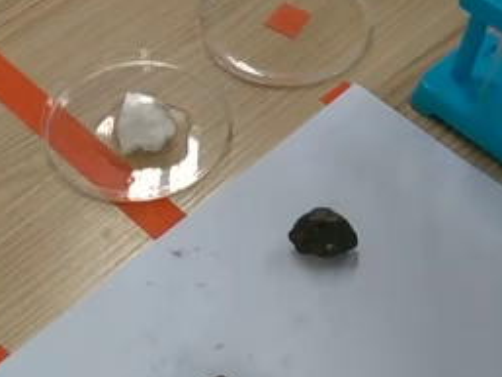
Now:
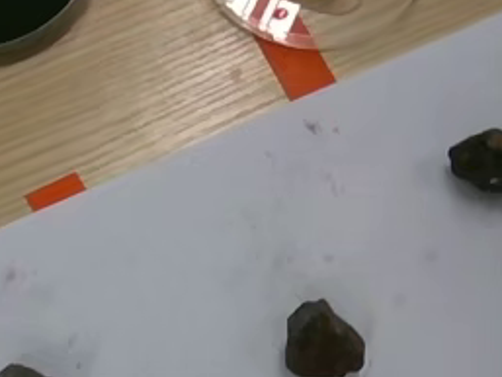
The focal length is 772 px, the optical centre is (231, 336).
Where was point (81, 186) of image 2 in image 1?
[5, 353]
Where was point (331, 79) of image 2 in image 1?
[182, 214]
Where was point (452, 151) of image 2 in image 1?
[290, 235]
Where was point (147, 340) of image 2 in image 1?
out of view
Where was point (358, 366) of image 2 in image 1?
out of view
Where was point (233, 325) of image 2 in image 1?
out of view
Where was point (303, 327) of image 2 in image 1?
out of view
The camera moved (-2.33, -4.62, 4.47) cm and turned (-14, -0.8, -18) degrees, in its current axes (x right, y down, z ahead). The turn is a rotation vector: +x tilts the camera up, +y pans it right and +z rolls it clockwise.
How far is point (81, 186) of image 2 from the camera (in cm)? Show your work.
Same point in image 1: (5, 353)
Lens distortion: small
With the camera's turn undone = (5, 353) rotated by (14, 0.8, 18) degrees = (45, 92)
Disparity in y = 92 − 186 = -94 px
Pixels from centre = 92 − 336 = -244 px
Depth = (focal length × move down − pixels from centre × move ahead) ÷ disparity = (772 × (-4.62) − (-244) × 4.47) ÷ (-94) = (-3566.64 − (-1090.68)) ÷ (-94) = -2475.96 ÷ (-94) = 26.3 cm
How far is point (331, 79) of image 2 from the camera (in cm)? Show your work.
Same point in image 1: (182, 214)
Lens distortion: small
With the camera's turn undone = (182, 214) rotated by (14, 0.8, 18) degrees = (263, 3)
Disparity in y = 3 − 79 = -76 px
Pixels from centre = 3 − 336 = -333 px
Depth = (focal length × move down − pixels from centre × move ahead) ÷ disparity = (772 × (-4.62) − (-333) × 4.47) ÷ (-76) = (-3566.64 − (-1488.51)) ÷ (-76) = -2078.13 ÷ (-76) = 27.3 cm
